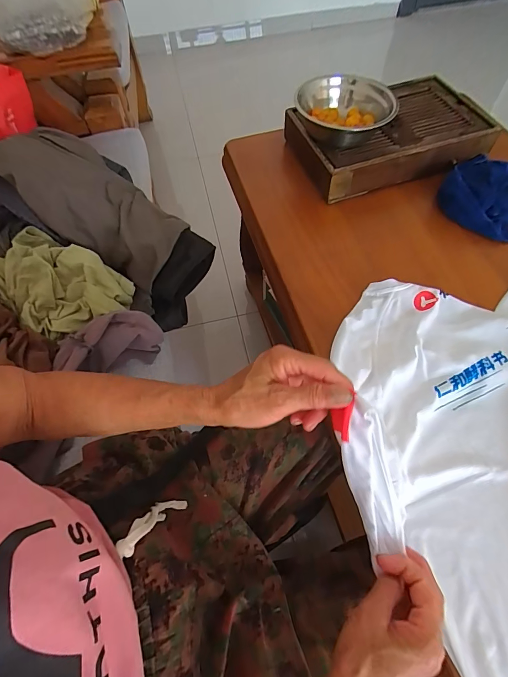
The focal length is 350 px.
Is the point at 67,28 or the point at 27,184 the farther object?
the point at 67,28

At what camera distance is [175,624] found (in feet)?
0.899

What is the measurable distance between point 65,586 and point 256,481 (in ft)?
0.892

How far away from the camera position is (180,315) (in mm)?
526

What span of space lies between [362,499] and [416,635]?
0.303ft

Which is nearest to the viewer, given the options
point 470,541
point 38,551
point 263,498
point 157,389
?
point 38,551

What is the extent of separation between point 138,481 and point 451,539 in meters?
0.333

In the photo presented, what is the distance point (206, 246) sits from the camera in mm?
531

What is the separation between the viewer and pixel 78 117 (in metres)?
0.795

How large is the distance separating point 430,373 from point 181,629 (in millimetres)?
380

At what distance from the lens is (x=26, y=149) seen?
1.704ft

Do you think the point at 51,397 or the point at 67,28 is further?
the point at 67,28

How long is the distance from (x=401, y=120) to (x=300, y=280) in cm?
34.1

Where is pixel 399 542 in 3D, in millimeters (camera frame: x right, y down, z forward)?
(125, 175, 300)

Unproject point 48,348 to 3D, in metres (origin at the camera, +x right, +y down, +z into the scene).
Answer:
(-0.287, 0.014, 0.490)

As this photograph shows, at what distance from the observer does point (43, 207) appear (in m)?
0.507

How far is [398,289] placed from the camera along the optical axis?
49.8cm

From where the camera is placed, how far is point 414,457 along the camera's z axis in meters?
0.393

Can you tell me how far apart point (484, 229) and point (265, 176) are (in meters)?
0.395

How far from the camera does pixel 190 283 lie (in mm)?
539

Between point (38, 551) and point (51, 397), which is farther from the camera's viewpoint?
point (51, 397)

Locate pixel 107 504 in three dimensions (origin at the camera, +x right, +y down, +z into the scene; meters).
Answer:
(-0.135, 0.153, 0.322)

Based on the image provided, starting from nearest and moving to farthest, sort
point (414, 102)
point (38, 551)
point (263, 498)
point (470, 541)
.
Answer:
1. point (38, 551)
2. point (470, 541)
3. point (263, 498)
4. point (414, 102)
